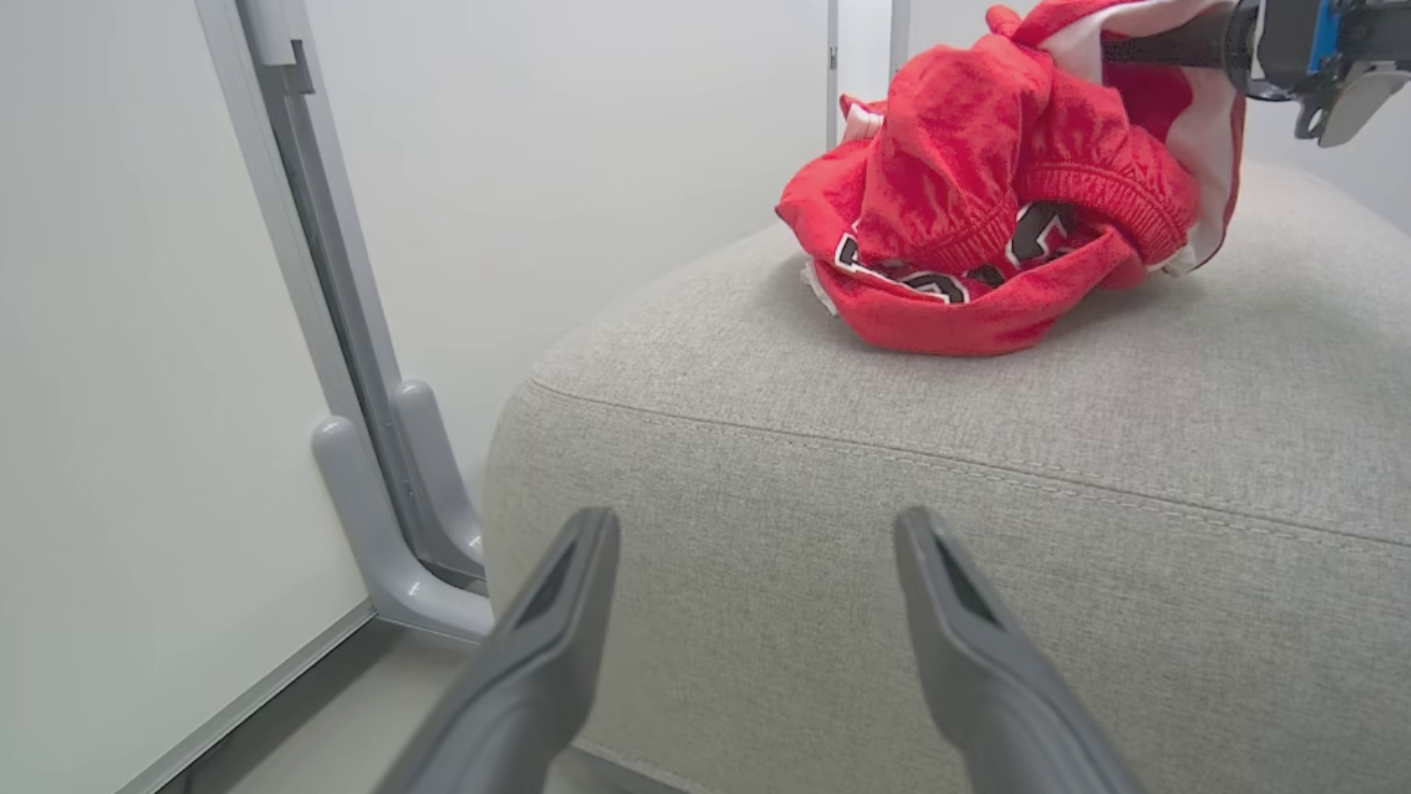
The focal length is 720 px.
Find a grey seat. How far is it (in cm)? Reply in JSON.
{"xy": [1345, 545], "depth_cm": 23.3}
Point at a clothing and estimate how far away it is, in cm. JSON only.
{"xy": [1024, 184], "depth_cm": 30.9}
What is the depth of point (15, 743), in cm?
40.1
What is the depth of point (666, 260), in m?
0.959
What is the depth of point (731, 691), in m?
0.350
